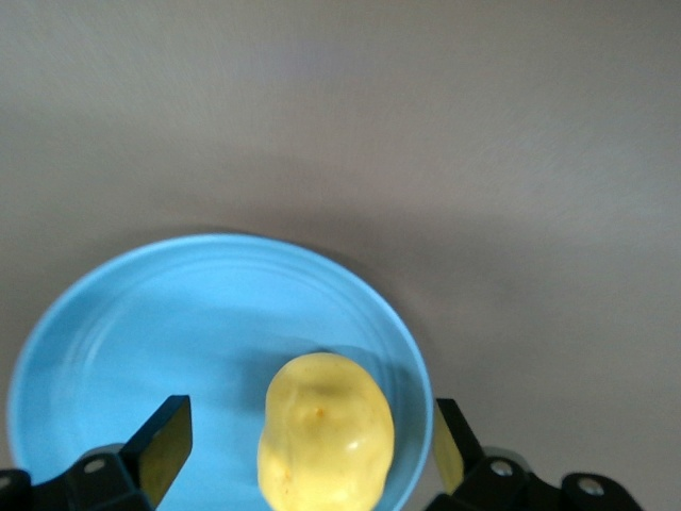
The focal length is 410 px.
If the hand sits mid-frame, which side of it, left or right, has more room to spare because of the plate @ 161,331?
right
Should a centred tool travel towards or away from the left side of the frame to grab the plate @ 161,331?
towards
